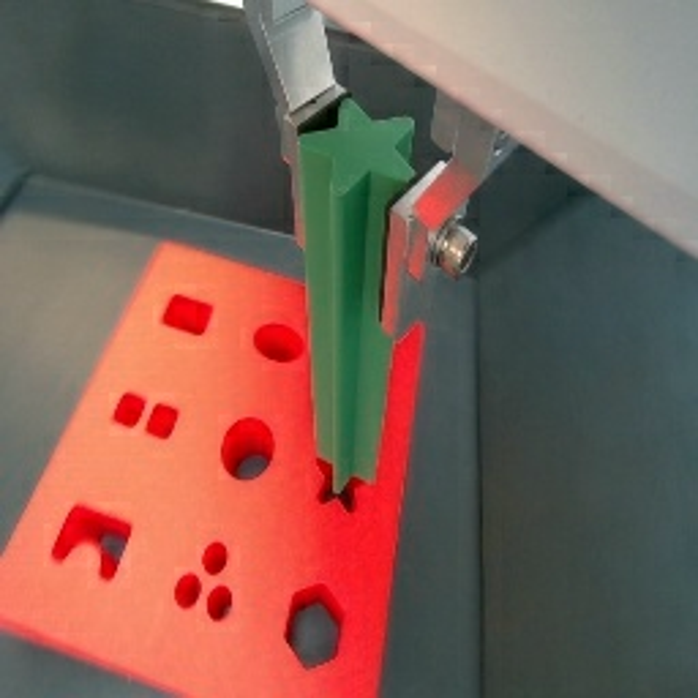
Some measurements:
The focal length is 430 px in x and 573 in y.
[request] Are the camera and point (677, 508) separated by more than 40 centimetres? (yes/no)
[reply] No.
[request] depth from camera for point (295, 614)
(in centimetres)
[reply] About 28.9 centimetres.
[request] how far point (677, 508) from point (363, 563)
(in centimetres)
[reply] About 18.5 centimetres.
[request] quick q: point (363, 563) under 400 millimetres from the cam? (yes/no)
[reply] Yes.
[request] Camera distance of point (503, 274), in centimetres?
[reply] About 41.6 centimetres.
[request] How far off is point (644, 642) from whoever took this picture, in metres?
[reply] About 0.232 metres.
